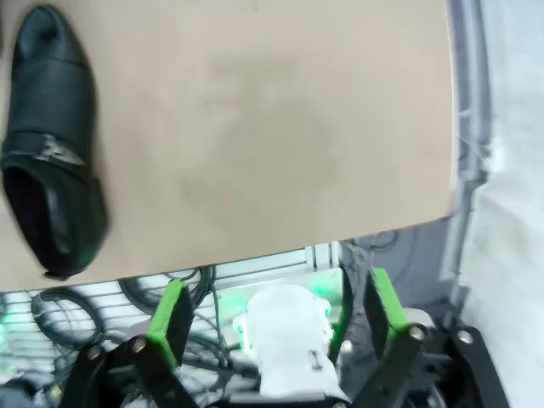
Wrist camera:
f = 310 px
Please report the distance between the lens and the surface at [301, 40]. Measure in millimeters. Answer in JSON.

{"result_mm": 267}

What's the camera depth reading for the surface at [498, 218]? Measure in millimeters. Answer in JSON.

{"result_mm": 1185}

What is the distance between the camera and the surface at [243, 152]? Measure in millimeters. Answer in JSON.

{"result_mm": 305}

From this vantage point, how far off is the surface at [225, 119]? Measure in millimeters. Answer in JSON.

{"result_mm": 290}

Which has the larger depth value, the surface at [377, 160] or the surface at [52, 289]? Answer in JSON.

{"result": "surface at [52, 289]"}

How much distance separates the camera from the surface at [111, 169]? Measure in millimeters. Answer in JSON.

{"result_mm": 292}

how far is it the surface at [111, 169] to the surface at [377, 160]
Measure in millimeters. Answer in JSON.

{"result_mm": 289}

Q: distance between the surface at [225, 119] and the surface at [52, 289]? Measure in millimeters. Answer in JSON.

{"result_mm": 506}

